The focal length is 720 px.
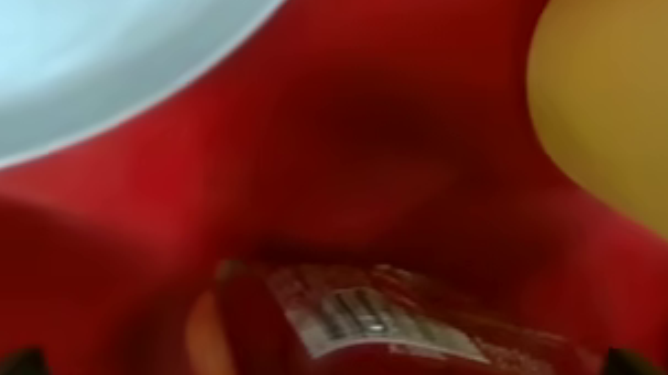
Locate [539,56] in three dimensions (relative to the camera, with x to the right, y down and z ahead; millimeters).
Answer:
(43, -27, 147)

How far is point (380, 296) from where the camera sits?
0.125m

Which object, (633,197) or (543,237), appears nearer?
(633,197)

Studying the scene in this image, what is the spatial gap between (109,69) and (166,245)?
38 mm

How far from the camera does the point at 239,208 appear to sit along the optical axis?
14.8cm

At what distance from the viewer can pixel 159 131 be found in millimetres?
141

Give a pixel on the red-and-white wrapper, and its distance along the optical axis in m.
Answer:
(397, 360), 0.105 m

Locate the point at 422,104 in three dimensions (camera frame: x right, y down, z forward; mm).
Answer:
(19, -18, 153)

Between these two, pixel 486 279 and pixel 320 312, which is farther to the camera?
pixel 486 279

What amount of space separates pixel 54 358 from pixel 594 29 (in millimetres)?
121

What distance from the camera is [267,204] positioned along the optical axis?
150mm

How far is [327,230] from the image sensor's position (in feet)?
0.506

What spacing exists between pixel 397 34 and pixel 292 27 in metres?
0.023

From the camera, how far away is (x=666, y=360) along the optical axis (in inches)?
7.33

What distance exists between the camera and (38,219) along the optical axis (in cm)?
13.9

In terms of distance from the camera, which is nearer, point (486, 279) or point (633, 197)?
point (633, 197)

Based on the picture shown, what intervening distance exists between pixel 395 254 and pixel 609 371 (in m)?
0.070

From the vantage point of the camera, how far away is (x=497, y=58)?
155mm
